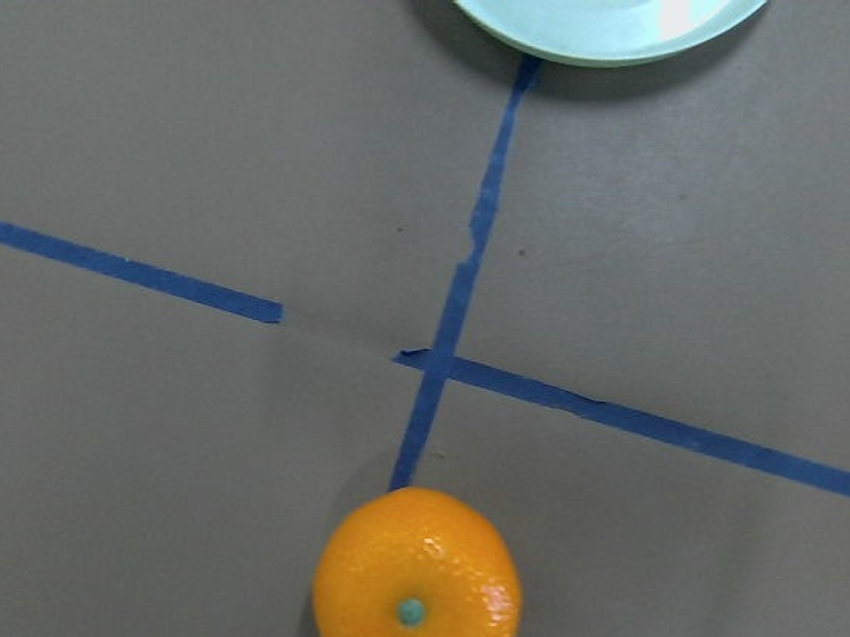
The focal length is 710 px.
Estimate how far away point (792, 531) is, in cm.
29.0
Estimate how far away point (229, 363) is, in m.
0.31
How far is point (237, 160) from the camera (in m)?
0.32
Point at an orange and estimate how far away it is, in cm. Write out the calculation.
Location: (418, 591)
Endpoints: (320, 629), (514, 565)
Size in pixels = √((514 - 320)² + (629 - 565)²) = 204 px
True size ≈ 7.1 cm
Depth = focal length · true size / size in pixels = 710 · 7.1 / 204 = 24.7 cm
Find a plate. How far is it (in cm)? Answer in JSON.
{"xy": [572, 31], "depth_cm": 31.5}
